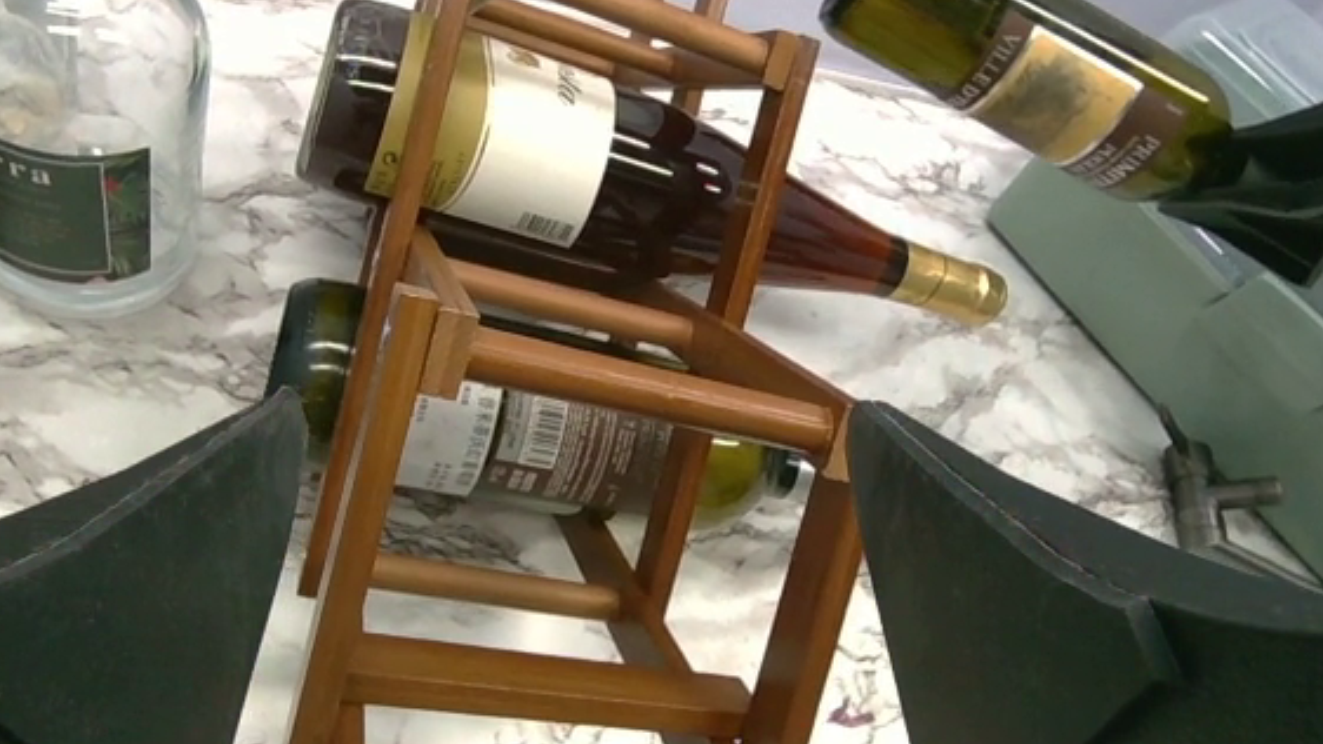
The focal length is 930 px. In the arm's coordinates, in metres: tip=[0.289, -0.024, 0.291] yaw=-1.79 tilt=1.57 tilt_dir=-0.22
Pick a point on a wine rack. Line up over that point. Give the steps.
Wine rack: at (735, 740)
Spot straight below the gripper: (416, 660)
Gap right in the picture ≈ 0.091 m
Gap up in the picture ≈ -0.009 m
Picture right, in the arm's axes = (cos(yaw), sin(yaw)) = (cos(-1.79), sin(-1.79)) = (-0.217, -0.976)
Picture up, in the arm's axes = (-sin(yaw), cos(yaw)) = (0.976, -0.217)
Move = gap right · picture right + gap up · picture up = 0.091 · (-0.217, -0.976) + (-0.009) · (0.976, -0.217) = (-0.029, -0.087) m
Target = tip + move = (0.289, -0.024) + (-0.029, -0.087) = (0.260, -0.111) m
Length of the move = √((-0.029)² + (-0.087)²) = 0.092 m
Lined up to begin with (within 0.02 m)? 0.092 ≥ 0.02, so no
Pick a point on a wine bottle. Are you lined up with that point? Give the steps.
Wine bottle: at (563, 165)
Spot straight below the gripper: (416, 660)
Gap right in the picture ≈ 0.024 m
Gap up in the picture ≈ 0.176 m
Picture right, in the arm's axes = (cos(yaw), sin(yaw)) = (cos(-1.79), sin(-1.79)) = (-0.217, -0.976)
Picture up, in the arm's axes = (-sin(yaw), cos(yaw)) = (0.976, -0.217)
Move = gap right · picture right + gap up · picture up = 0.024 · (-0.217, -0.976) + 0.176 · (0.976, -0.217) = (0.167, -0.062) m
Target = tip + move = (0.289, -0.024) + (0.167, -0.062) = (0.456, -0.086) m
Length of the move = √(0.167² + (-0.062)²) = 0.178 m
Lined up (within 0.02 m)? 0.178 ≥ 0.02, so no
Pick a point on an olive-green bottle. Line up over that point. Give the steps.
Olive-green bottle: at (1039, 64)
Spot straight below the gripper: (416, 660)
Gap right in the picture ≈ 0.238 m
Gap up in the picture ≈ 0.283 m
Picture right, in the arm's axes = (cos(yaw), sin(yaw)) = (cos(-1.79), sin(-1.79)) = (-0.217, -0.976)
Picture up, in the arm's axes = (-sin(yaw), cos(yaw)) = (0.976, -0.217)
Move = gap right · picture right + gap up · picture up = 0.238 · (-0.217, -0.976) + 0.283 · (0.976, -0.217) = (0.225, -0.294) m
Target = tip + move = (0.289, -0.024) + (0.225, -0.294) = (0.514, -0.318) m
Length of the move = √(0.225² + (-0.294)²) = 0.370 m
Lined up to begin with (within 0.02 m)? 0.370 ≥ 0.02, so no
